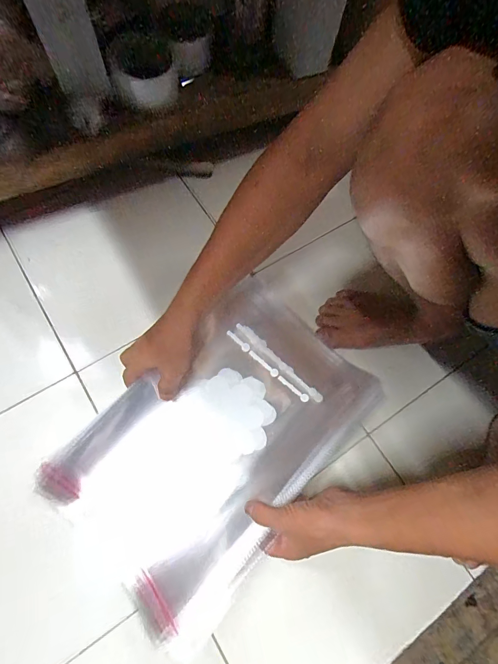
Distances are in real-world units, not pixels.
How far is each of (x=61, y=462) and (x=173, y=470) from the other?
0.136 m

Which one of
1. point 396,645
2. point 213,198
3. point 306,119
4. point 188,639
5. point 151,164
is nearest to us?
point 306,119

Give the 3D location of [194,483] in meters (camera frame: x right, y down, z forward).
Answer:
(-0.069, 0.193, 0.451)

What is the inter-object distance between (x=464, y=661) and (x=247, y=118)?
2.697 feet

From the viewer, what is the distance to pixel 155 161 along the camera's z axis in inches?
23.64

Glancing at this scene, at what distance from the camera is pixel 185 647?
363 mm

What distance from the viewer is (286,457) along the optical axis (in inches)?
18.43

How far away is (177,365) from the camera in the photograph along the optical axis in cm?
43.2

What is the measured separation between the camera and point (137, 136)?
55.2 centimetres

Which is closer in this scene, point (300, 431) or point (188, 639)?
point (188, 639)

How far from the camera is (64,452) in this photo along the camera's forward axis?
43.8 centimetres

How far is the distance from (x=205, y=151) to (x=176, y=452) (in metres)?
0.504

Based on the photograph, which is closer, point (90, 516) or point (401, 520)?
point (401, 520)

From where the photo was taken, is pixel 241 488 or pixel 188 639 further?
pixel 241 488

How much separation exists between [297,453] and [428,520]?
0.599 feet

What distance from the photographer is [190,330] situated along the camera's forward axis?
0.419 meters

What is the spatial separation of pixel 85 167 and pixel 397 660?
785mm

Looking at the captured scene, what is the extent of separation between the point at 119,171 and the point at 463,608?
79.0cm

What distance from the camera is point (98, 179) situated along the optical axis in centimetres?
57.8

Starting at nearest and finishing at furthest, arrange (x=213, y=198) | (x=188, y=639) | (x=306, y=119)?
(x=306, y=119)
(x=188, y=639)
(x=213, y=198)

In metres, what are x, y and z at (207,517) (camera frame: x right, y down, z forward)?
(-0.051, 0.228, 0.433)

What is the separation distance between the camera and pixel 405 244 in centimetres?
26.4

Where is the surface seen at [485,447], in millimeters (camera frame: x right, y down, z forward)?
(327, 160, 489)
